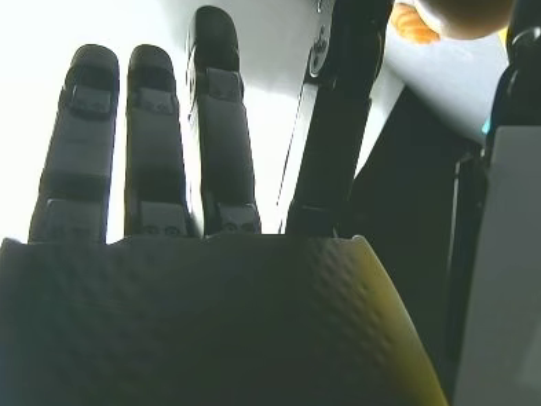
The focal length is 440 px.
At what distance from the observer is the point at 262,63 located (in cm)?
41.5

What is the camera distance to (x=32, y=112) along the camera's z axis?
31.5 cm

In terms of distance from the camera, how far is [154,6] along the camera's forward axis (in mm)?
334

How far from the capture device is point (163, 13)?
34.0 centimetres

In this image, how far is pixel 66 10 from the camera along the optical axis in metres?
0.303

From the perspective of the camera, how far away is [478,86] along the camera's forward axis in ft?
1.310

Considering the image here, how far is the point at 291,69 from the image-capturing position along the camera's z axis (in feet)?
1.445

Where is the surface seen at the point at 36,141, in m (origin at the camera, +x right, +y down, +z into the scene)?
(-0.166, -0.044, 0.324)

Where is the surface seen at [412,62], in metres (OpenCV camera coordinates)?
(0.153, -0.152, 0.457)

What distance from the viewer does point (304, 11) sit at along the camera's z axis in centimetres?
42.3

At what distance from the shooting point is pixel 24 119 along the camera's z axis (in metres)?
0.314

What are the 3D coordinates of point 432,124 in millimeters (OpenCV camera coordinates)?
(272, -132, 708)
